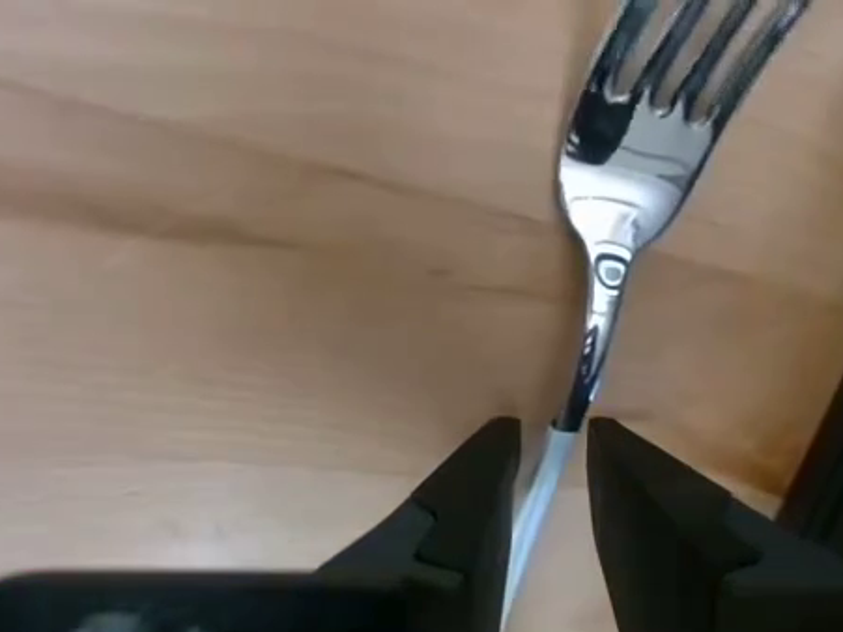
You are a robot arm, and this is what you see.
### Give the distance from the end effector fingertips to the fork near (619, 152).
approx. 5.1 cm

